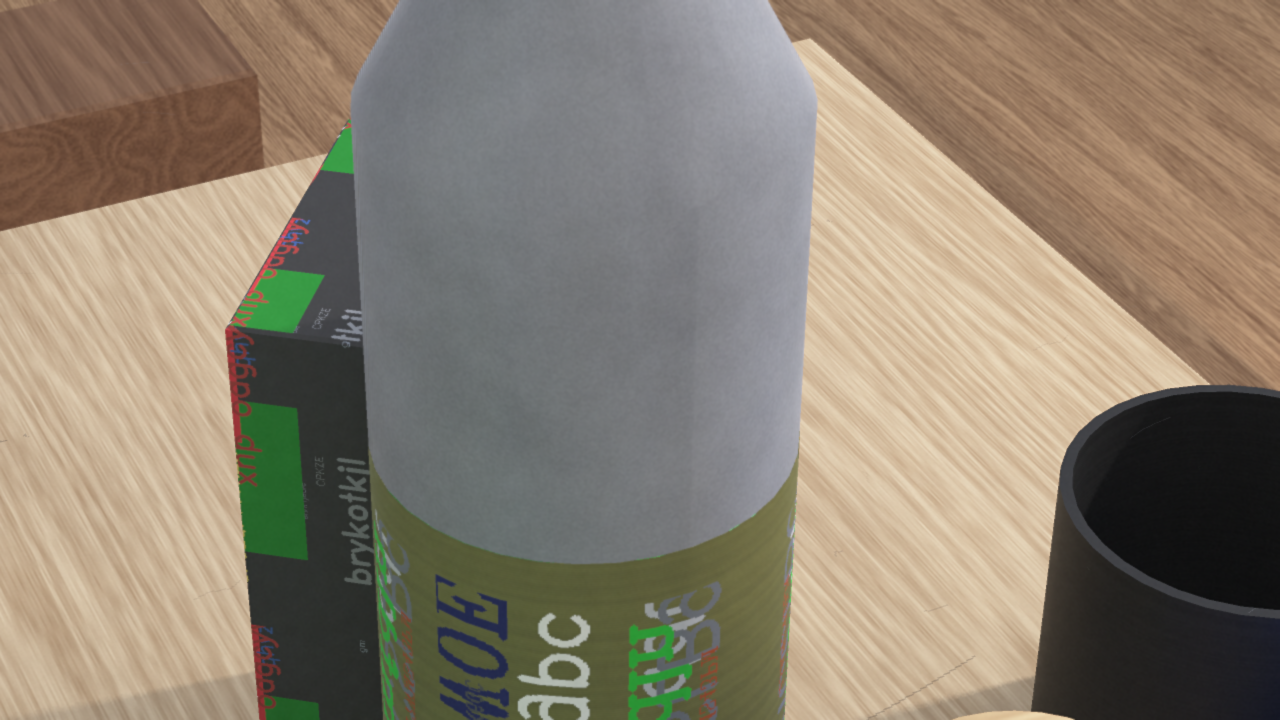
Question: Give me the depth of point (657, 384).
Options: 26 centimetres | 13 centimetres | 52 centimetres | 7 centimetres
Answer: 52 centimetres

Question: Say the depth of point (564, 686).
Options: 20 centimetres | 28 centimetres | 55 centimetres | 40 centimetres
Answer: 55 centimetres

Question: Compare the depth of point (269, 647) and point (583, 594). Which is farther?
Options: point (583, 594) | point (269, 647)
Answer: point (269, 647)

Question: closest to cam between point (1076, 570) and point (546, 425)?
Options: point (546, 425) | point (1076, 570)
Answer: point (546, 425)

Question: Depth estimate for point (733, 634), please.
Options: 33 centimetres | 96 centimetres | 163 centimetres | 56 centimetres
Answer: 56 centimetres

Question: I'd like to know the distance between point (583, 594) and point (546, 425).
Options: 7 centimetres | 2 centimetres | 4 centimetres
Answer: 4 centimetres

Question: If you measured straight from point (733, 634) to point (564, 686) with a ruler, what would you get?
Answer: 4 centimetres

